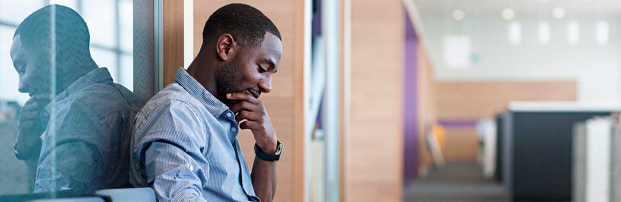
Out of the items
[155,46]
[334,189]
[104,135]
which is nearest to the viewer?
[104,135]

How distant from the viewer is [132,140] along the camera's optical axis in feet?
4.25

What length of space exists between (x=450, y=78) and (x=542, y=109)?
891 cm

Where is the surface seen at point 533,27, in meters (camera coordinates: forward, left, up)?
(14.41, -5.02, 1.66)

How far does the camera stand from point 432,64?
14.6 m

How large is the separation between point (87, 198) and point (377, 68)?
4509mm

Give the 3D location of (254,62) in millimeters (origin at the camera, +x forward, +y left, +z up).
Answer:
(1420, 124, 85)

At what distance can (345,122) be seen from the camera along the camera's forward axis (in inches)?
166

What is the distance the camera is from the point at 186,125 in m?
1.20

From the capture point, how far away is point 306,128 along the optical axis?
2.47 meters

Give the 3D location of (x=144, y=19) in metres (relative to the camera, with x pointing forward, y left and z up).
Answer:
(1.61, 0.42, 0.21)

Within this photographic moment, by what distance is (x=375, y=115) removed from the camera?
5.39 metres

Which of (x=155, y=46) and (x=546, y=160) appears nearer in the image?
(x=155, y=46)

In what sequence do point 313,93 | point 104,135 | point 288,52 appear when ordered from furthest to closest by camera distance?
point 313,93
point 288,52
point 104,135

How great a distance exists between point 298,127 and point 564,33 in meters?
13.3

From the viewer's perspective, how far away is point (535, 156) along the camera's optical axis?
20.0 feet

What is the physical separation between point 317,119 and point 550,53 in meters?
12.3

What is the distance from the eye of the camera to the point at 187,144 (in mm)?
1165

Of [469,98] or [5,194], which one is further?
[469,98]

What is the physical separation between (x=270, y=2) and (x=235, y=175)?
97cm

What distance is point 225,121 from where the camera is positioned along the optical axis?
141 centimetres

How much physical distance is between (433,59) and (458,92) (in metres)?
1.05

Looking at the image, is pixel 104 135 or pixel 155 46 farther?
pixel 155 46
